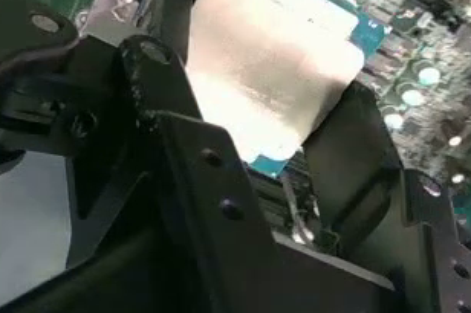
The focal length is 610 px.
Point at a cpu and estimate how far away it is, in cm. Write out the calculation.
Location: (260, 66)
Opposite edges: (194, 1), (331, 108)
Span in pixels = sqrt((331 - 194)**2 + (108 - 1)**2) = 174 px
Real span ~ 4.2 cm
Distance = focal length * real span / span in pixels = 610 * 4.2 / 174 = 14.7 cm
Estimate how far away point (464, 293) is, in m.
0.087
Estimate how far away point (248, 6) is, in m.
0.136
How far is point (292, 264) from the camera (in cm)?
8.5
